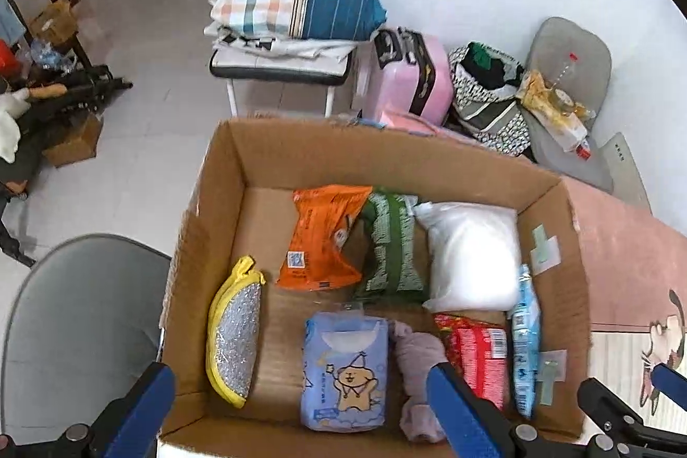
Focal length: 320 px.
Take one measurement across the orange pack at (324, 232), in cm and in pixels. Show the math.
Real span ≈ 9.5 cm
Edges: (318, 290), (329, 185)
Span in pixels = √((329 − 318)² + (290 − 185)²) = 106 px
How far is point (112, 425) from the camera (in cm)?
7.0
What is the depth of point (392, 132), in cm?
22.8
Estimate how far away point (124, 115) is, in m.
1.250
